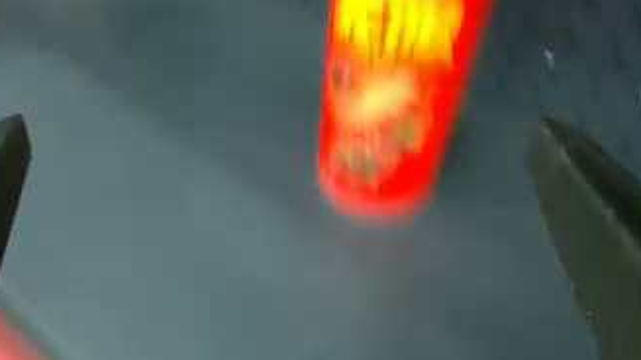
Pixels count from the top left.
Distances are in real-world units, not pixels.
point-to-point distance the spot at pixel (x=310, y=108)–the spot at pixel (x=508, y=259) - 14.4cm
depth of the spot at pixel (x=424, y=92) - 28.1cm
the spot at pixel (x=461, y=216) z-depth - 36.0cm
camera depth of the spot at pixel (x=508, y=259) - 34.6cm
